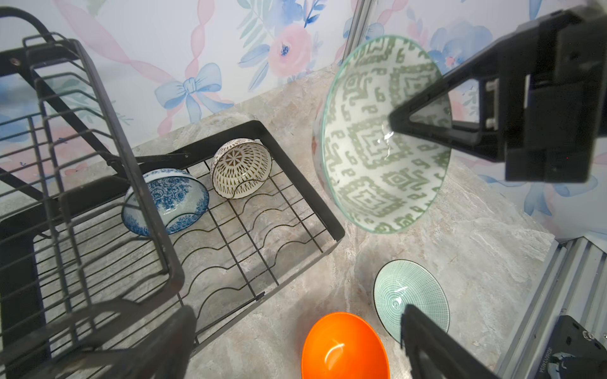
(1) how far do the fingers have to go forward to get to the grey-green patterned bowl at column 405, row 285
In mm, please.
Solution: Approximately 190 mm.
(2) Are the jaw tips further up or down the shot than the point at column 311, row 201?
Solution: Down.
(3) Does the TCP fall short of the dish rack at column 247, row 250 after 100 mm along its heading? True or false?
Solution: True.
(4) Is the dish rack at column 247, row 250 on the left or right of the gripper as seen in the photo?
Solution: Left.
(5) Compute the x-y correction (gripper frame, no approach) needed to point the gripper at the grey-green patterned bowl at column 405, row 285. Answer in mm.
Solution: Right: 183 mm, then down: 199 mm.
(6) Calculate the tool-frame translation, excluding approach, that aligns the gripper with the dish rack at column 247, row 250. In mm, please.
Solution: Left: 86 mm, then down: 165 mm.
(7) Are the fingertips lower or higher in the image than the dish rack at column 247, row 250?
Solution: Lower.
